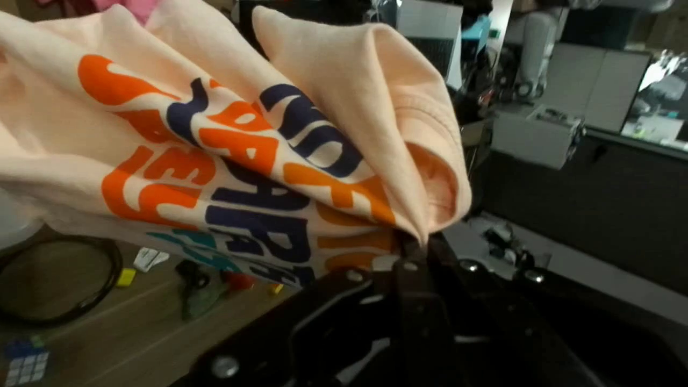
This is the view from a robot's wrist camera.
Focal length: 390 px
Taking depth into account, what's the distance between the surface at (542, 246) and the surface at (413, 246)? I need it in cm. Around 452.6 centimetres.
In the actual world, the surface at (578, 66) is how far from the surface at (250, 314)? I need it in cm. Around 340.8 centimetres.
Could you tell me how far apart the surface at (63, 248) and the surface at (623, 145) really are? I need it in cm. Around 380.9 centimetres.
